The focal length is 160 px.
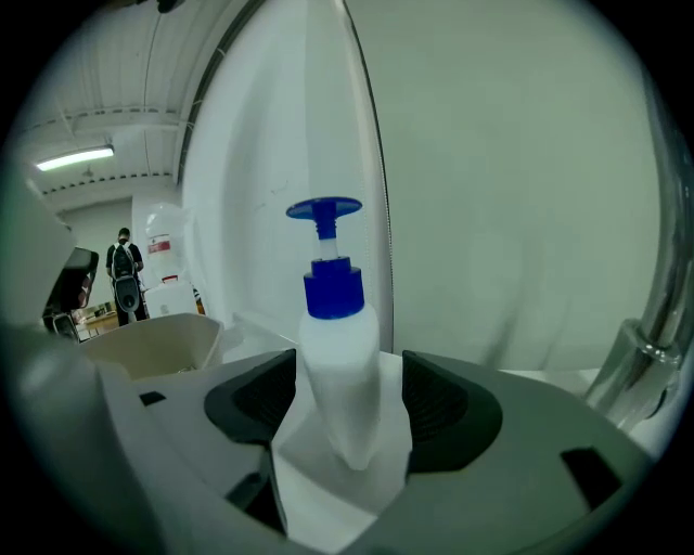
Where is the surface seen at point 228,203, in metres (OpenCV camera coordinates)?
(-0.298, -0.182, 0.342)

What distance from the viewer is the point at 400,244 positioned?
0.858ft

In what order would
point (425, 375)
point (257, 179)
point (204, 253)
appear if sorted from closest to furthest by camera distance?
point (425, 375) < point (257, 179) < point (204, 253)

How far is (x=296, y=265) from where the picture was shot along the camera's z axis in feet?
0.690

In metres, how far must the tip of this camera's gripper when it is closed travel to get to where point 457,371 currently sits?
0.076

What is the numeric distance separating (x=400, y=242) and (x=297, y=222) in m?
0.165

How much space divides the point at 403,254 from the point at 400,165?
0.150 meters

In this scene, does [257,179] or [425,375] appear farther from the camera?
[257,179]

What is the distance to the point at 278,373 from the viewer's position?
0.068 m

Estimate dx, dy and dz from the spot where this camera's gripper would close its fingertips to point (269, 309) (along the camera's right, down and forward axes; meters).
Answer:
(-0.134, 0.010, 0.174)

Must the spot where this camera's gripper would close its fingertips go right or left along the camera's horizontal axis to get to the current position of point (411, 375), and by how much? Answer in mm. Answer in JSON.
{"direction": "right", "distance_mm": 41}

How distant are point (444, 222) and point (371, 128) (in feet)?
0.712

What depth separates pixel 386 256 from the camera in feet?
0.920

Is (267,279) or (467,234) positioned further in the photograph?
(267,279)

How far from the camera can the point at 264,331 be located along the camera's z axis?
0.878 ft

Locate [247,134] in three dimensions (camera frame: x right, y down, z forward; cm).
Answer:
(-20.4, -29.0, 24.5)

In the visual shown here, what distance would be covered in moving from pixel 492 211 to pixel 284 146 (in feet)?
0.989

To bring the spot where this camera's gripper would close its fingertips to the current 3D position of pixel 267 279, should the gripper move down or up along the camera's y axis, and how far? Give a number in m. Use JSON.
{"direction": "up", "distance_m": 0.046}

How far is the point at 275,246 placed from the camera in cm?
23.2

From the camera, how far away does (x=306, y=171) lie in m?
0.171

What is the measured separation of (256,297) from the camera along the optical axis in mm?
309

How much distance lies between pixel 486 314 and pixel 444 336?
0.076 metres

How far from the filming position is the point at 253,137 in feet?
0.763

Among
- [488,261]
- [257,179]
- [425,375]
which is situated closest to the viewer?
[425,375]

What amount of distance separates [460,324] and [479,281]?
74 millimetres

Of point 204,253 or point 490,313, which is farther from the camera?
point 204,253

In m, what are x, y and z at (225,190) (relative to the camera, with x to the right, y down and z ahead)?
(-0.326, -0.229, 0.352)
